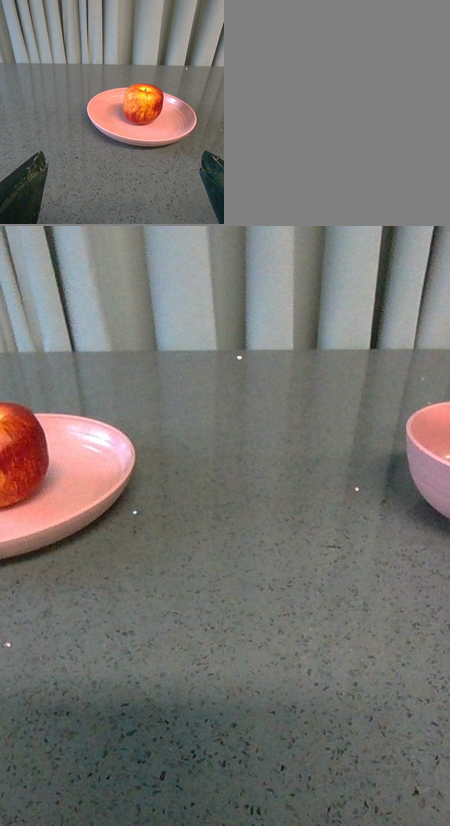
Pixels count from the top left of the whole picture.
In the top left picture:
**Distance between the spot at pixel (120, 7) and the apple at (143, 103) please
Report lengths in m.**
0.465

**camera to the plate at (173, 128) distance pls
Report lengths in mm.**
329

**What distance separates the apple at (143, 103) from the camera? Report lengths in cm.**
30.0

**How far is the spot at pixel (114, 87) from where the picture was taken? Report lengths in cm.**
51.6

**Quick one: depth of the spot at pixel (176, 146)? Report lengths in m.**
0.293

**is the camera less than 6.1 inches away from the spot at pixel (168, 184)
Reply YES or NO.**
NO.

